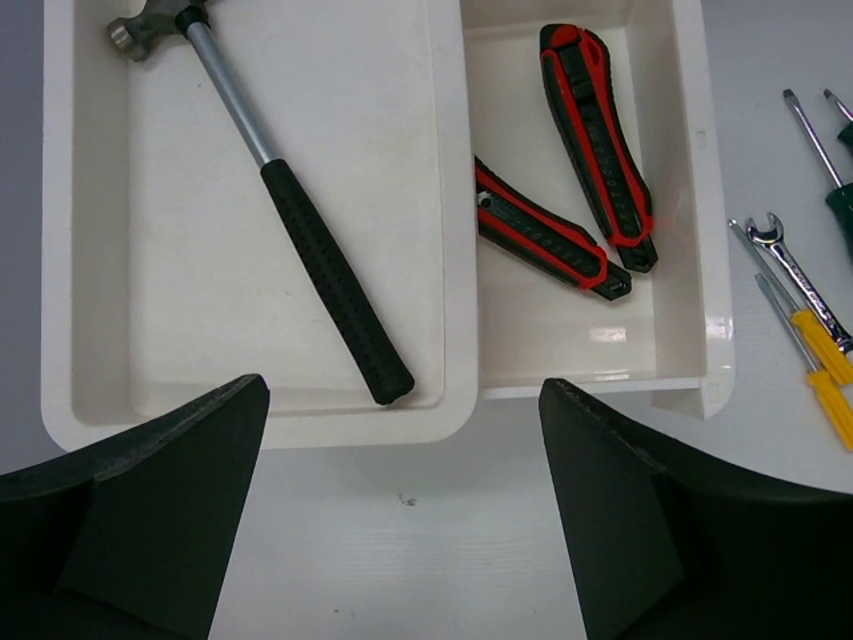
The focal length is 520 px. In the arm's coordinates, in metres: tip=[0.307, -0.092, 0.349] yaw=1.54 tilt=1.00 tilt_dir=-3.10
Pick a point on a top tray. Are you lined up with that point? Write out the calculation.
Top tray: pixel (80, 200)
Where the gripper would land if lowered vertically: (432, 387)
Offset right in the image ≈ -0.163 m
Offset up in the image ≈ 0.086 m
Image right, in the arm's axes = (cos(yaw), sin(yaw)) = (cos(1.54), sin(1.54)) = (0.031, 1.000)
Image up, in the arm's axes = (-sin(yaw), cos(yaw)) = (-1.000, 0.031)
Move = offset right × image right + offset up × image up = -0.163 × (0.031, 1.000) + 0.086 × (-1.000, 0.031) = (-0.091, -0.160) m
Target = tip + move = (0.307, -0.092) + (-0.091, -0.160) = (0.216, -0.252) m
Length of the move = √((-0.091)² + (-0.160)²) = 0.184 m
Lined up (within 0.02 m)? 0.184 ≥ 0.02, so no
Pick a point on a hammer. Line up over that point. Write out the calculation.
Hammer: pixel (308, 240)
Where the gripper would land if lowered vertically: (432, 387)
Offset right in the image ≈ -0.057 m
Offset up in the image ≈ 0.067 m
Image right, in the arm's axes = (cos(yaw), sin(yaw)) = (cos(1.54), sin(1.54)) = (0.031, 1.000)
Image up, in the arm's axes = (-sin(yaw), cos(yaw)) = (-1.000, 0.031)
Move = offset right × image right + offset up × image up = -0.057 × (0.031, 1.000) + 0.067 × (-1.000, 0.031) = (-0.069, -0.055) m
Target = tip + move = (0.307, -0.092) + (-0.069, -0.055) = (0.238, -0.147) m
Length of the move = √((-0.069)² + (-0.055)²) = 0.088 m
Lined up to begin with (within 0.02 m)? 0.088 ≥ 0.02, so no
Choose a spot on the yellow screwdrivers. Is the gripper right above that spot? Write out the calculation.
Yellow screwdrivers: pixel (823, 352)
Where the gripper would land if lowered vertically: (432, 387)
Offset right in the image ≈ 0.305 m
Offset up in the image ≈ 0.028 m
Image right, in the arm's axes = (cos(yaw), sin(yaw)) = (cos(1.54), sin(1.54)) = (0.031, 1.000)
Image up, in the arm's axes = (-sin(yaw), cos(yaw)) = (-1.000, 0.031)
Move = offset right × image right + offset up × image up = 0.305 × (0.031, 1.000) + 0.028 × (-1.000, 0.031) = (-0.019, 0.306) m
Target = tip + move = (0.307, -0.092) + (-0.019, 0.306) = (0.288, 0.214) m
Length of the move = √((-0.019)² + 0.306²) = 0.307 m
Lined up (within 0.02 m)? 0.307 ≥ 0.02, so no
